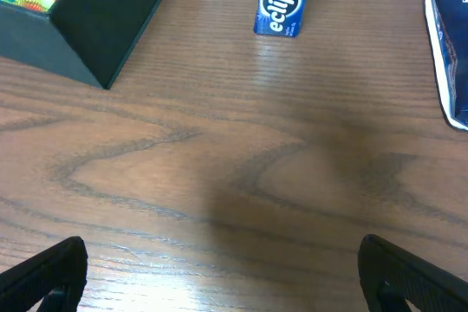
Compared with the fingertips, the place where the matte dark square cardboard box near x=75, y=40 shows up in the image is higher.
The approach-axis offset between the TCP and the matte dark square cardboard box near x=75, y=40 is 128mm.
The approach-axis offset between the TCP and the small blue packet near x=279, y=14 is 179mm.
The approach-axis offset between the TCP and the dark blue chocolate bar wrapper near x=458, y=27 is 164mm.
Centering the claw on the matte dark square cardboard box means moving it 96mm left and 63mm up.
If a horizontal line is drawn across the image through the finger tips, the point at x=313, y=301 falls below it.
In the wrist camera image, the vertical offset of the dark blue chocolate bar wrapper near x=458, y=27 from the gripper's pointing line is 71mm up.
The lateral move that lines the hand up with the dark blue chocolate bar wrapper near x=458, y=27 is 183mm right.
